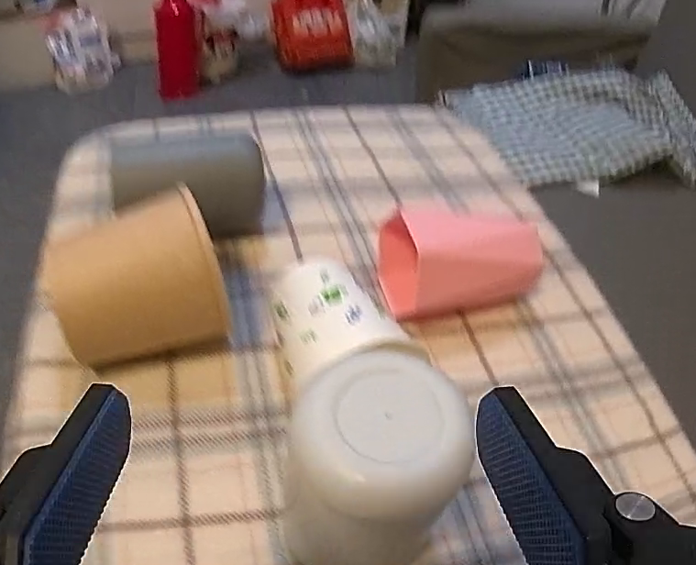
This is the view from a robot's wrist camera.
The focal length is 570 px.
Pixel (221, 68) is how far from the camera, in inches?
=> Approximately 65.9 inches.
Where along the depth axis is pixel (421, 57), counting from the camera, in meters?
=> Approximately 1.099 meters.
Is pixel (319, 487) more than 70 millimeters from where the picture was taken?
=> Yes.
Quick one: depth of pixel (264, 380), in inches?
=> Approximately 12.7 inches.
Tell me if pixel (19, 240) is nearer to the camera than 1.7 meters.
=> Yes.
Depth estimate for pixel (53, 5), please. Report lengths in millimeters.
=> Approximately 1519 millimeters.
